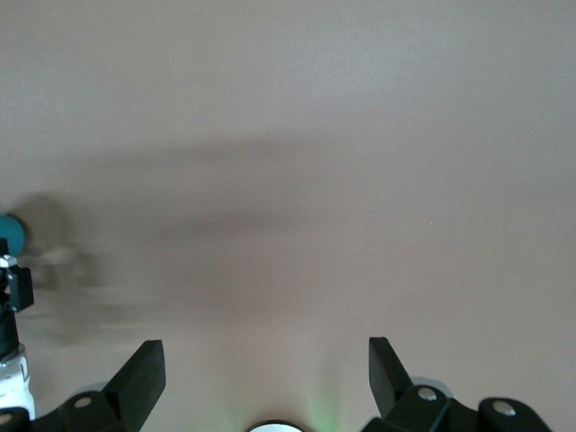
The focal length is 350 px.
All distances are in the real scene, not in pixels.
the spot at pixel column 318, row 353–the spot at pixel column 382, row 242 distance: 0.235 meters
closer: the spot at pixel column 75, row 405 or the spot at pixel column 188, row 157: The spot at pixel column 75, row 405
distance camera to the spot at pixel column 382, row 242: 0.549 meters
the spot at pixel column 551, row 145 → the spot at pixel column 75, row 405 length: 0.612 meters
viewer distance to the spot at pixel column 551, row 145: 0.497 meters
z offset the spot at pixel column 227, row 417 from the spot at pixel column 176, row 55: 0.207 meters
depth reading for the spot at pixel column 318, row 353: 0.620 meters
